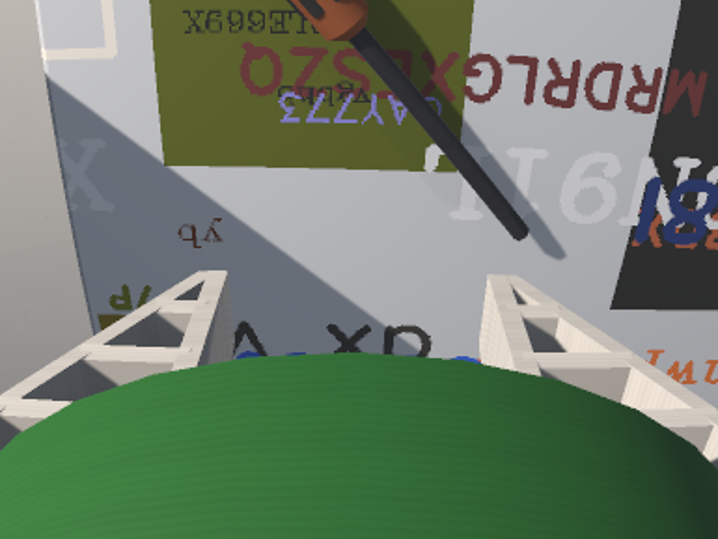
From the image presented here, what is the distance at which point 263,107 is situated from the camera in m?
0.217

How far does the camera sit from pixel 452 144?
0.212 m

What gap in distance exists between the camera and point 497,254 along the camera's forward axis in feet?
0.805

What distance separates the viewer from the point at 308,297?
25.5 cm

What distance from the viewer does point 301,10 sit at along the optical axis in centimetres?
18.9

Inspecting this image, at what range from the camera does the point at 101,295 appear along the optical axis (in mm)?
255

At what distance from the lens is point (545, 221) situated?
0.238 m

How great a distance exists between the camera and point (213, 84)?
213 mm

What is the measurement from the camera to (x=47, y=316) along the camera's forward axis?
1134 mm
